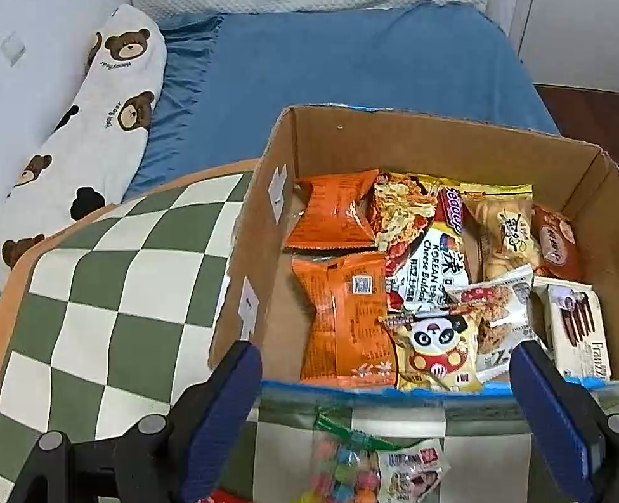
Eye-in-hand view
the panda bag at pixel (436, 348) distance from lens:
27.0 centimeters
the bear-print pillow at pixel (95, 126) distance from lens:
94.1 centimeters
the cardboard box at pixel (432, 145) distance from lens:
34.5 centimeters
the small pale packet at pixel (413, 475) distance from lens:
26.2 centimeters
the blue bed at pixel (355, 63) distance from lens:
106.0 centimeters
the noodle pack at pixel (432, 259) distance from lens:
32.1 centimeters
